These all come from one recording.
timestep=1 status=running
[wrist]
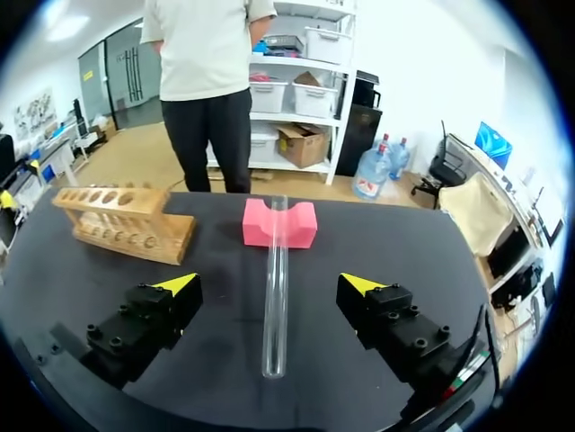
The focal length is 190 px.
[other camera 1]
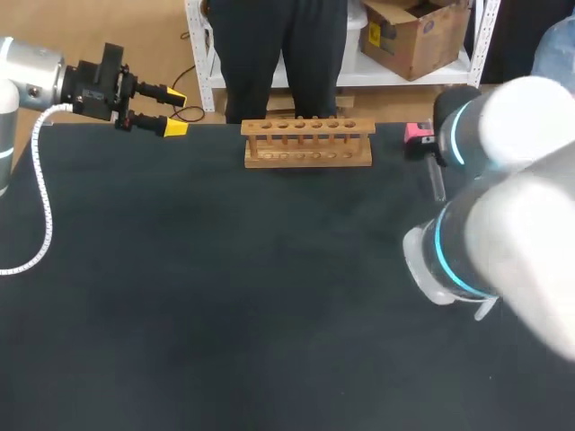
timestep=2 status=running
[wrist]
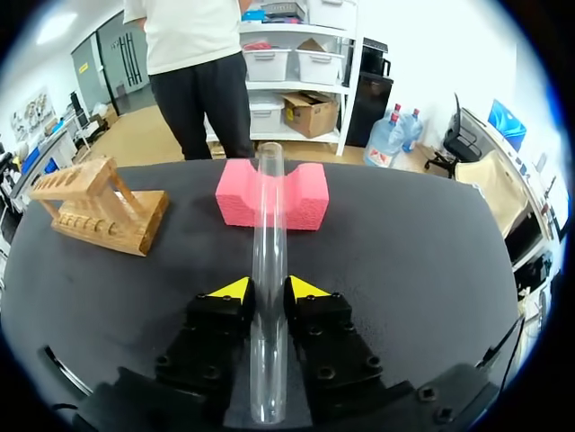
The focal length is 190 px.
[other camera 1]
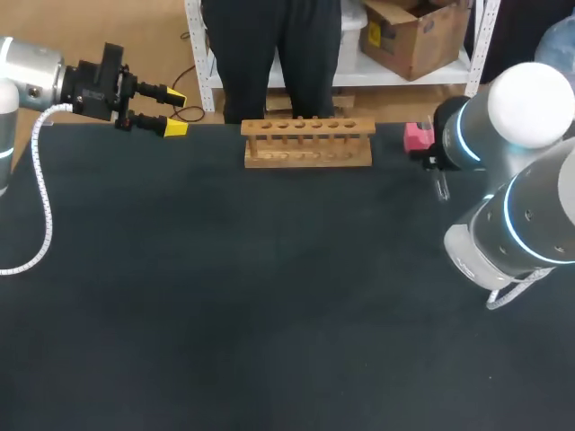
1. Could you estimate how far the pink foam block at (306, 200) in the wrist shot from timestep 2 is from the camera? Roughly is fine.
133 millimeters
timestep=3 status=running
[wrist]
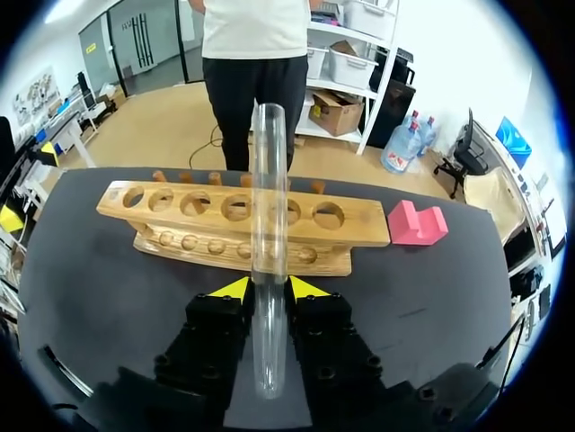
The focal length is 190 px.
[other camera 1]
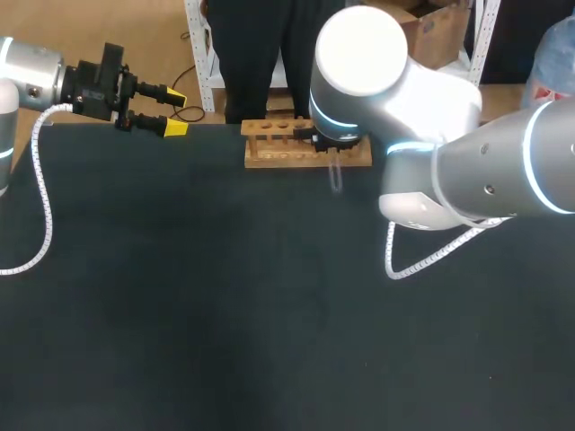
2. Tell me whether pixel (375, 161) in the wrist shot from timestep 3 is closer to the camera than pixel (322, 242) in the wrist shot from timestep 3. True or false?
false
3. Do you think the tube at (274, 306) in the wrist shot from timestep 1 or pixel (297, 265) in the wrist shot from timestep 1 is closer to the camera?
the tube at (274, 306) in the wrist shot from timestep 1
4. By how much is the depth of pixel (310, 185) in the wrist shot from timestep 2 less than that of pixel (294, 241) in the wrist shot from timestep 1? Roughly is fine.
80 millimeters
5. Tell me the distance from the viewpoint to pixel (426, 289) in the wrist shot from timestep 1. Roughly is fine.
180 millimeters
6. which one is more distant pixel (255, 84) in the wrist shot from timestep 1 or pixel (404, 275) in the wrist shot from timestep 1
pixel (255, 84) in the wrist shot from timestep 1
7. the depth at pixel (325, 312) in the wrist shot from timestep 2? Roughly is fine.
68 millimeters
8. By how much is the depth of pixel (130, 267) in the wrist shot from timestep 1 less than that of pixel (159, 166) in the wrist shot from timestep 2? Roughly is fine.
37 millimeters
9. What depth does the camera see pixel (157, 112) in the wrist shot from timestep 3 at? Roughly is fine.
1911 millimeters
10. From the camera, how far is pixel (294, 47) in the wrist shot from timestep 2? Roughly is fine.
1055 millimeters
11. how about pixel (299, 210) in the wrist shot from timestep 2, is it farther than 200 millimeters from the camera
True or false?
false
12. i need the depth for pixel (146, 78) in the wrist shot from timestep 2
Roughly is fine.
2237 millimeters
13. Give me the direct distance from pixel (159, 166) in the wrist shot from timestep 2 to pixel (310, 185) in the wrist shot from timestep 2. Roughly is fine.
205 millimeters
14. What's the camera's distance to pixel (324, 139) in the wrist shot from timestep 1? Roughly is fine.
1403 millimeters
